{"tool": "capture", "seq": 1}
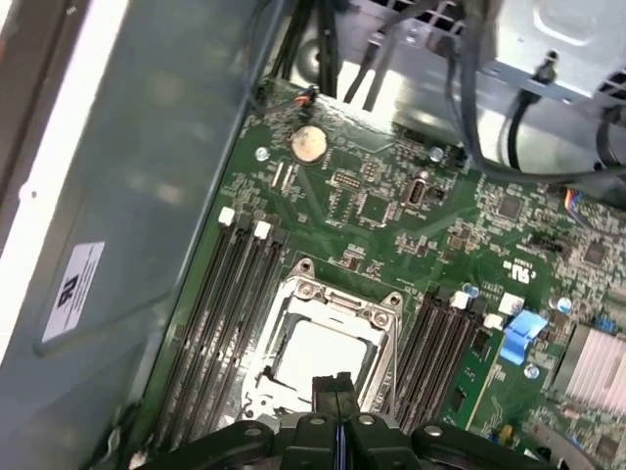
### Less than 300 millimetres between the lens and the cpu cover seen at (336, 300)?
yes

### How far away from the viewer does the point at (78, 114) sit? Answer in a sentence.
The distance from the camera to the point at (78, 114) is 75 millimetres.

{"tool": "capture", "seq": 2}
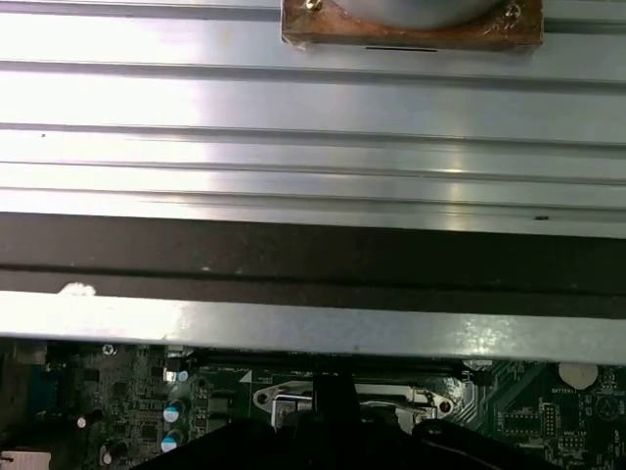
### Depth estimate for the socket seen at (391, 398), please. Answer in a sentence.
The depth at the socket seen at (391, 398) is 197 millimetres.

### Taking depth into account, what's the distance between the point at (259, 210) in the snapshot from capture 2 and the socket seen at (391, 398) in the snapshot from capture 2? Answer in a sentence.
The real-world distance between the point at (259, 210) in the snapshot from capture 2 and the socket seen at (391, 398) in the snapshot from capture 2 is approximately 131 millimetres.

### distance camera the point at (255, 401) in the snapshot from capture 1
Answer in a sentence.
The point at (255, 401) in the snapshot from capture 1 is at a depth of 225 millimetres.

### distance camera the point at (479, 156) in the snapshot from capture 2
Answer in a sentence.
The z-distance from the camera to the point at (479, 156) in the snapshot from capture 2 is 239 millimetres.

